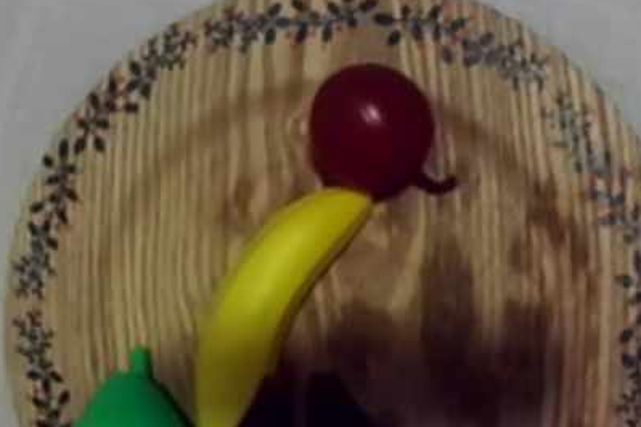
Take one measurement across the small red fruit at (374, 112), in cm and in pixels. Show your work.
Actual span ≈ 5.6 cm
Edge pixels: (368, 63), (386, 198)
Span in pixels = √((386 - 368)² + (198 - 63)²) = 136 px
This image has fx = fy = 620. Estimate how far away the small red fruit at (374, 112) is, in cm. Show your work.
Distance = focal length · actual span / span in pixels = 620 · 5.6 / 136 = 25.5 cm
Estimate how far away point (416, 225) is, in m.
0.270
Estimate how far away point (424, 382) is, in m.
0.269
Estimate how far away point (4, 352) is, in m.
0.305
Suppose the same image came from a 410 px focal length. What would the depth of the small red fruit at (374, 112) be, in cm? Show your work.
Distance = focal length · actual span / span in pixels = 410 · 5.6 / 136 = 16.9 cm
